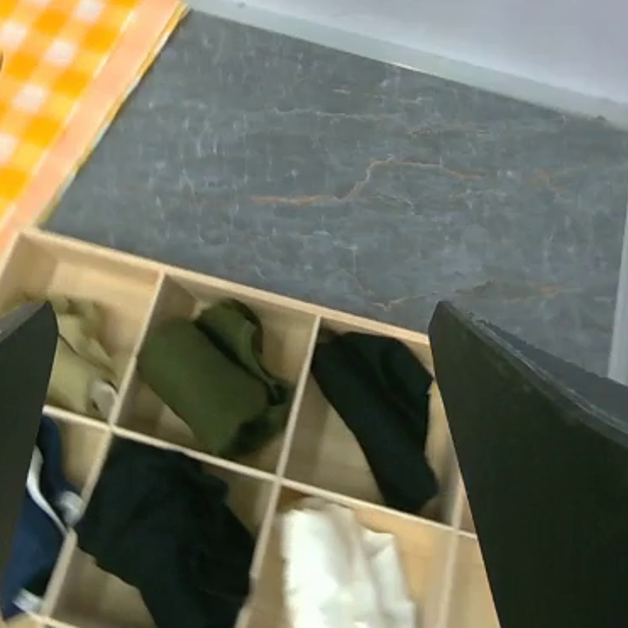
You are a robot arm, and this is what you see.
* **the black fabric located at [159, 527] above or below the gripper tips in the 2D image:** below
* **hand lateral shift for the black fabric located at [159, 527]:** left: 5.1 cm
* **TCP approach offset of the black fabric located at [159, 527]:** 3.4 cm
